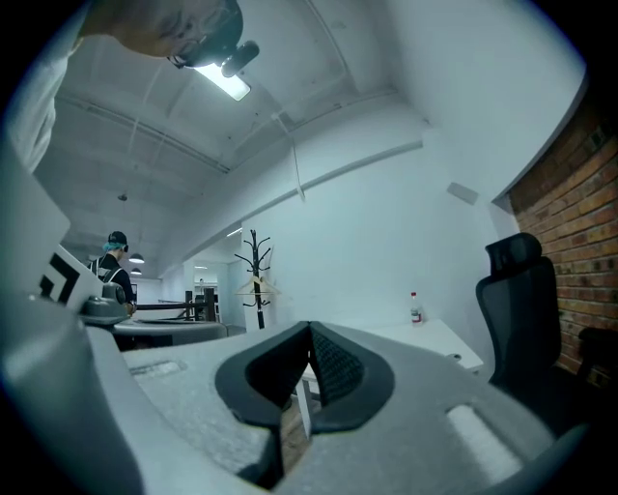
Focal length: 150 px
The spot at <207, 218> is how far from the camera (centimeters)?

276.9 cm

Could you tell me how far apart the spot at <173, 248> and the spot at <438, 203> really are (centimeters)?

666.7 cm

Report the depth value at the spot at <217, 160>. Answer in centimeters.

236.0 cm

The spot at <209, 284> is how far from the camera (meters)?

4.063 m

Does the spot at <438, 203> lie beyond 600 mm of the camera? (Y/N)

Y

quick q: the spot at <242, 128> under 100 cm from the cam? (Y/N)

N

